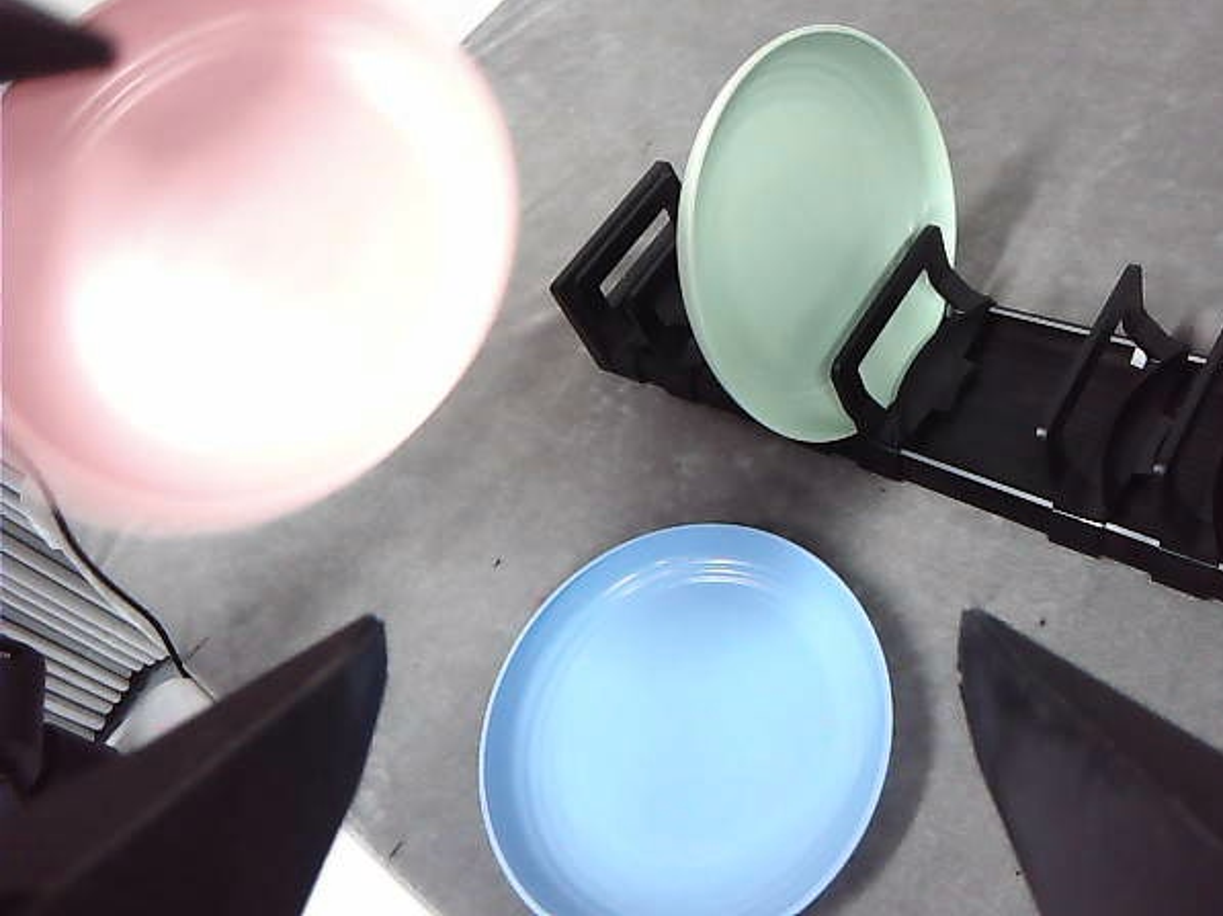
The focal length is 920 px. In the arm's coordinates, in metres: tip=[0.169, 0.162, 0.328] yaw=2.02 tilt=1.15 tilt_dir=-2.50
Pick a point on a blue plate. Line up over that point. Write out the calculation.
Blue plate: pixel (687, 720)
Going straight down, the gripper lands: below the image
Error right in the image ≈ -0.113 m
Error up in the image ≈ 0.128 m
Image right, in the arm's axes = (cos(yaw), sin(yaw)) = (cos(2.02), sin(2.02)) = (-0.434, 0.901)
Image up, in the arm's axes = (-sin(yaw), cos(yaw)) = (-0.901, -0.434)
Move = error right * image right + error up * image up = -0.113 * (-0.434, 0.901) + 0.128 * (-0.901, -0.434) = (-0.066, -0.157) m
New position = tip + move = (0.169, 0.162) + (-0.066, -0.157) = (0.103, 0.005) m
Length of the move = sqrt((-0.066)^2 + (-0.157)^2) = 0.170 m
Already lined up (within 0.02 m)? 0.170 >= 0.02, so no
